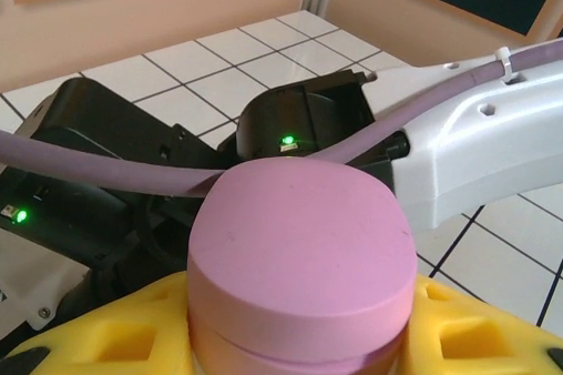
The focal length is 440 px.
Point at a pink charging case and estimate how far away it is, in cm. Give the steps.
Position in the image: (303, 261)
Endpoints: (187, 281), (413, 281)
Span in the image = 413 - 187 = 226 px
True span: about 3.5 cm
Distance = focal length * true span / span in the image = 440 * 3.5 / 226 = 6.8 cm
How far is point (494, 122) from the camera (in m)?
0.17
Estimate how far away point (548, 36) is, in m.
0.70
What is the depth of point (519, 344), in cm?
6.3
